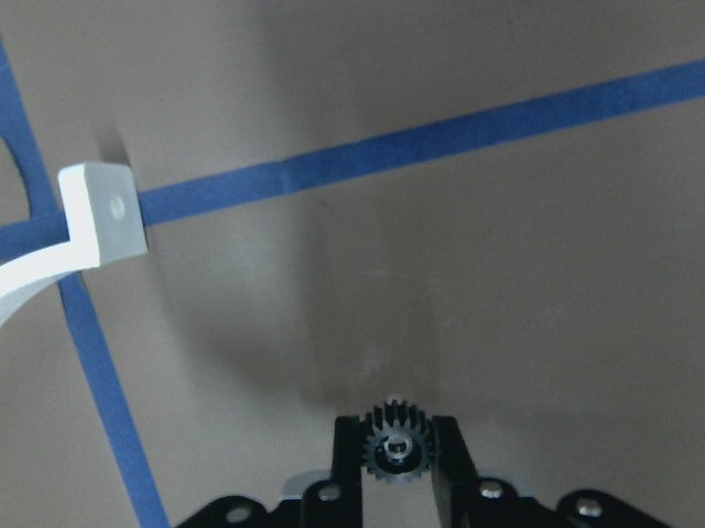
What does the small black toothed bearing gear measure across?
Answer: 19 mm.
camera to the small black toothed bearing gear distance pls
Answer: 147 mm.
